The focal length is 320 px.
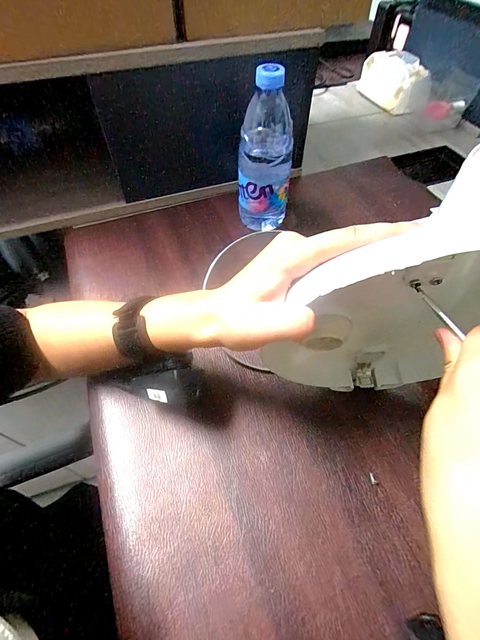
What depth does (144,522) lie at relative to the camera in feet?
0.902

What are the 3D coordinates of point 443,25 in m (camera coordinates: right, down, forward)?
(0.438, -0.634, 0.699)

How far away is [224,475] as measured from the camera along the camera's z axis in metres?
0.298

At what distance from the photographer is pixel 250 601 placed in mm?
247

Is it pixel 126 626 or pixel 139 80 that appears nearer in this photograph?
pixel 126 626

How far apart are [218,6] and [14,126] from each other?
0.291m

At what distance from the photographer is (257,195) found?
44.8 cm

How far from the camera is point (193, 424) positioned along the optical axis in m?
0.327

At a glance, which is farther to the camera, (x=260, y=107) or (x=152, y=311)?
(x=260, y=107)

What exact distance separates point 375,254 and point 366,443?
21.6 cm

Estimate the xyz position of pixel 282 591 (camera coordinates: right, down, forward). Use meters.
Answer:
(0.033, 0.209, 0.250)

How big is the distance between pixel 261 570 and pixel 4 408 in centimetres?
55.5

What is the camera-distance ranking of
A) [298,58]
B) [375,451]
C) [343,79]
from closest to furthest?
[375,451] < [298,58] < [343,79]

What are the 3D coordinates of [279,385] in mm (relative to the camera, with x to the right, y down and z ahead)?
(42, 71, 350)

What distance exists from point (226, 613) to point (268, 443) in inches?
5.07

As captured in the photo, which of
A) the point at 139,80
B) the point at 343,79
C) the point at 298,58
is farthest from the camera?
the point at 343,79

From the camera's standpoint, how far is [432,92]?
2.308ft

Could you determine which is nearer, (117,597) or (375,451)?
(117,597)

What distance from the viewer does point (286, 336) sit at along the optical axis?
0.186m

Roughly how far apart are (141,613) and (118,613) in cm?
1.9

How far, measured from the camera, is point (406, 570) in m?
0.256

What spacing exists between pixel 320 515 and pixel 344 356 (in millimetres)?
143

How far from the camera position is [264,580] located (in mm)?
254
